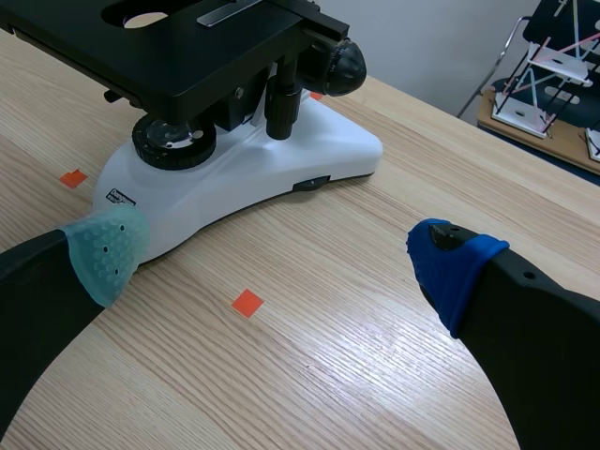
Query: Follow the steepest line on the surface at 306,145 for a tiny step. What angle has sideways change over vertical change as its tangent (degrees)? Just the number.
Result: 71
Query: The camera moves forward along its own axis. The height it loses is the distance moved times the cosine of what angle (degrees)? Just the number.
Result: 36
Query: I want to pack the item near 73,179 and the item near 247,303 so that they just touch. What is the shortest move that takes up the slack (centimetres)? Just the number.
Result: 19.7
